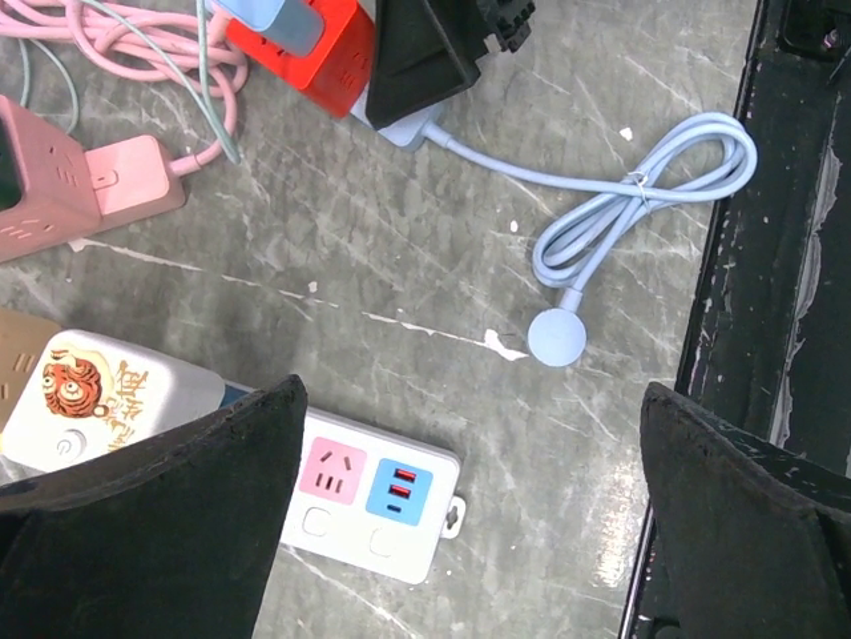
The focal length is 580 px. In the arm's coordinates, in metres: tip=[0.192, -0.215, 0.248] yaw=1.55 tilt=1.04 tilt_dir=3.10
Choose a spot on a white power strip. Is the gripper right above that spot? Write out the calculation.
White power strip: at (374, 513)
Where the gripper would land: (474, 402)
Offset right in the image ≈ -0.060 m
Offset up in the image ≈ -0.066 m
Image right, in the arm's axes = (cos(yaw), sin(yaw)) = (cos(1.55), sin(1.55)) = (0.021, 1.000)
Image up, in the arm's axes = (-sin(yaw), cos(yaw)) = (-1.000, 0.021)
Move = offset right × image right + offset up × image up = -0.060 × (0.021, 1.000) + (-0.066) × (-1.000, 0.021) = (0.065, -0.061) m
Target = tip + move = (0.192, -0.215) + (0.065, -0.061) = (0.257, -0.276) m
Length of the move = √(0.065² + (-0.061)²) = 0.089 m
Lined up (within 0.02 m)? 0.089 ≥ 0.02, so no
